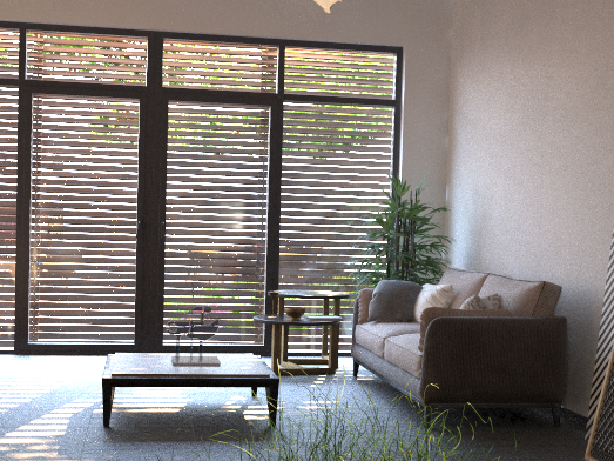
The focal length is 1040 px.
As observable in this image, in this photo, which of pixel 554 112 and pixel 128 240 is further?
pixel 128 240

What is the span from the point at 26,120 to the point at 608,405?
587 cm

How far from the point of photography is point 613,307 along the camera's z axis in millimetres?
5929

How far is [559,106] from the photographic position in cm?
716

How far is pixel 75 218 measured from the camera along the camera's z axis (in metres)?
9.40

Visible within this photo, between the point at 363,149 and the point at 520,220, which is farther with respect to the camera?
the point at 363,149

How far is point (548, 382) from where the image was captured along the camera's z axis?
251 inches

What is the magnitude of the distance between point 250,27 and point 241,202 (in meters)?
1.58

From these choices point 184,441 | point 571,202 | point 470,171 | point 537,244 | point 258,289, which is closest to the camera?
point 184,441

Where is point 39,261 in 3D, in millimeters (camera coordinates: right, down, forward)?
(-2387, 281, 9352)

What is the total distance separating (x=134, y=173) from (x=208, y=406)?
3.21 m

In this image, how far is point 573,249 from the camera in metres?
6.83

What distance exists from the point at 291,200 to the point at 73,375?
2717 millimetres

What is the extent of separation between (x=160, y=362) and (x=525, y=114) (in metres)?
3.29

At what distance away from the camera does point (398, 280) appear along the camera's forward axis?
874 cm

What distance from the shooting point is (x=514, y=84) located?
26.4 feet

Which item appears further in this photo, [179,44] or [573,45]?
[179,44]

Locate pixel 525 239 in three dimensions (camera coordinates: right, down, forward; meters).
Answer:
(1.63, 0.07, 7.70)

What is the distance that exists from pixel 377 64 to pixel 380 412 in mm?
4072

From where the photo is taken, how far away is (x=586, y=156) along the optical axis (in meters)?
6.68

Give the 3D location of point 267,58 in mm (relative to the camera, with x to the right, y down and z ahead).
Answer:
(-364, -1577, 9654)

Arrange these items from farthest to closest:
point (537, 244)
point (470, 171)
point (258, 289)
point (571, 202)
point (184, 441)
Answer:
1. point (258, 289)
2. point (470, 171)
3. point (537, 244)
4. point (571, 202)
5. point (184, 441)

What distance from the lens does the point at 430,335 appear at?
629 centimetres
